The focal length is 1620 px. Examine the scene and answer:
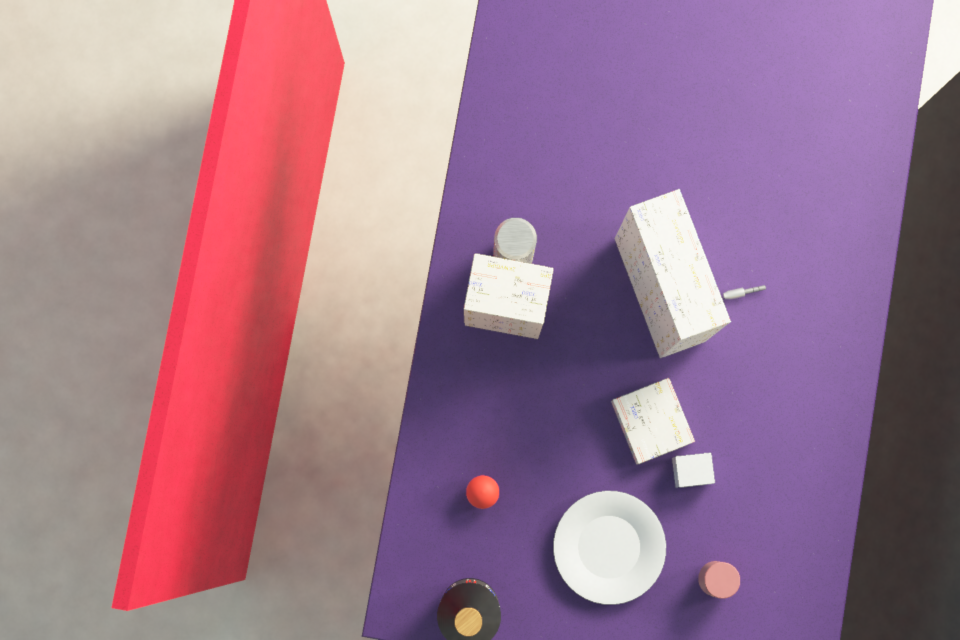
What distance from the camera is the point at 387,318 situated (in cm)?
304.5

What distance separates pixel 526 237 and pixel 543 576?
1.457ft

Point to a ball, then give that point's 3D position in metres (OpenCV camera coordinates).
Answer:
(482, 492), at (0.003, 0.221, 2.068)

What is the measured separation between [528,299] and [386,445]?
1097mm

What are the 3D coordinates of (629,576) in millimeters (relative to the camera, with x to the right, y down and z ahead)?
(193, 332, 2091)

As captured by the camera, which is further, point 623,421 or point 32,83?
point 32,83

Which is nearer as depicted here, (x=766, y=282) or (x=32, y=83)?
(x=766, y=282)

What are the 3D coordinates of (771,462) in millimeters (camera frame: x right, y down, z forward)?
(382, 187, 2116)

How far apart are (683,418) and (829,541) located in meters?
0.250

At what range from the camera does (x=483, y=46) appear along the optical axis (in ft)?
7.165

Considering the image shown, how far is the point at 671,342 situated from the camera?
1990 millimetres

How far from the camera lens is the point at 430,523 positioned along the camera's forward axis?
82.90 inches

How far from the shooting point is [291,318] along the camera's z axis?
298.6 cm

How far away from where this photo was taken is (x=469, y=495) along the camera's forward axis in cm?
207.7

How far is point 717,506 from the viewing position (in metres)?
2.109

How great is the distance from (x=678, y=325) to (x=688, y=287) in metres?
0.047

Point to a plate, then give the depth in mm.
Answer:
[609,547], 2098 mm

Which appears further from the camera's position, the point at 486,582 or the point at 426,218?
the point at 426,218

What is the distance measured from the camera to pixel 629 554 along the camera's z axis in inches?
82.56
